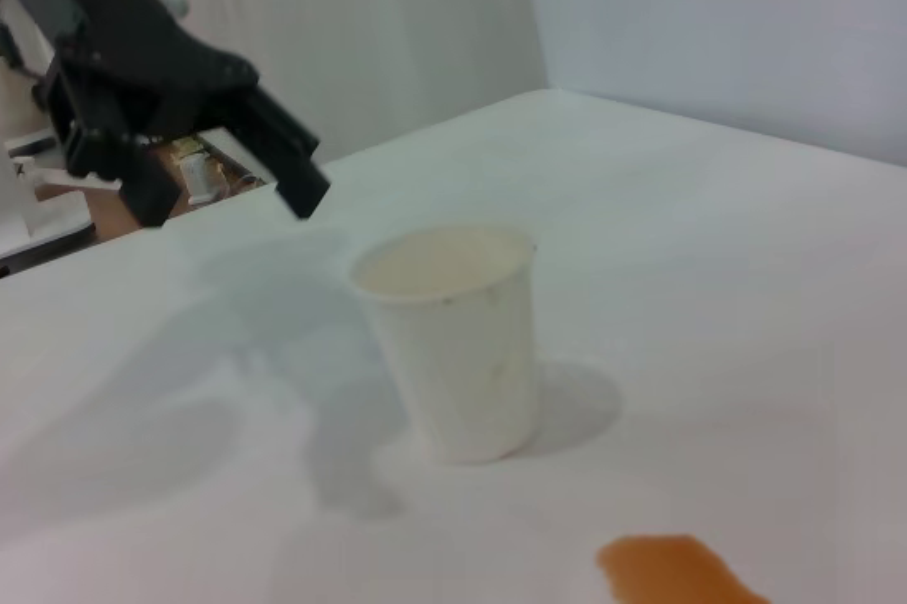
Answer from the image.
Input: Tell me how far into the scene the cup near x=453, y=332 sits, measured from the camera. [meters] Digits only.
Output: 0.374
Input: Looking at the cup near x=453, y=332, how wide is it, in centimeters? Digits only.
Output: 6.2
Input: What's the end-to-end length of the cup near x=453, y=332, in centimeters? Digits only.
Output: 9.8
